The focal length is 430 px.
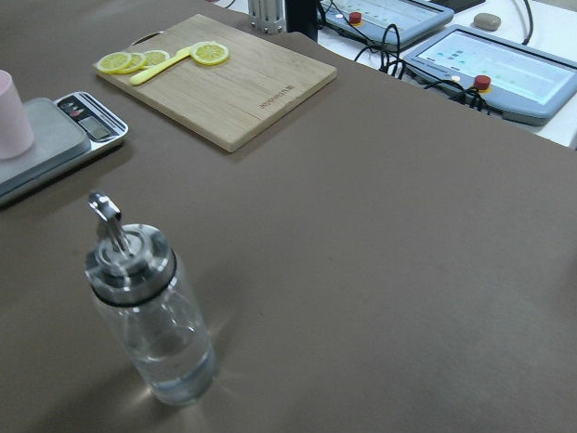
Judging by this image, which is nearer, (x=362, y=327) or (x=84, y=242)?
(x=362, y=327)

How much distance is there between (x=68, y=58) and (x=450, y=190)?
68.2 centimetres

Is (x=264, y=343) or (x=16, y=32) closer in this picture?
(x=264, y=343)

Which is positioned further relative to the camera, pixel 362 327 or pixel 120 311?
pixel 362 327

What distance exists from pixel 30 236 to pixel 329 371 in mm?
366

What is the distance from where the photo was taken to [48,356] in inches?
15.43

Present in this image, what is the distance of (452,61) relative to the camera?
2.784 ft

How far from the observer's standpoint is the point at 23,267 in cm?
46.0

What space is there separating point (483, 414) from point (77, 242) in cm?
43.6

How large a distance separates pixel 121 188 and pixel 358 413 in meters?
0.378

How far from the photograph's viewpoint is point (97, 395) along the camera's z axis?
0.367 m

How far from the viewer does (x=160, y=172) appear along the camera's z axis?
553 millimetres

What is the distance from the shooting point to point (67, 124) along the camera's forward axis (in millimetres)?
564

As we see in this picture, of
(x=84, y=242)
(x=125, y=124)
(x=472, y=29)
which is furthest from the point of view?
(x=472, y=29)

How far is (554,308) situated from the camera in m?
0.408

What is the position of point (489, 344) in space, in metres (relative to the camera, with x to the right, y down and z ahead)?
(0.181, 0.115, 0.387)

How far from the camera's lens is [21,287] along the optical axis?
44.3cm

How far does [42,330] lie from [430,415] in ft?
1.179

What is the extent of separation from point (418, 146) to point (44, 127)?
19.41 inches

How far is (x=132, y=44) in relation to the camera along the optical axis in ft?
2.577

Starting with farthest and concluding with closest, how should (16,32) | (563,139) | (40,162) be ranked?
(16,32) → (563,139) → (40,162)

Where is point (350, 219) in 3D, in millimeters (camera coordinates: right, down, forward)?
(71, 4, 490)

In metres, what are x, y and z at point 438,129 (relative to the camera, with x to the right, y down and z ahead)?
(0.206, -0.120, 0.592)
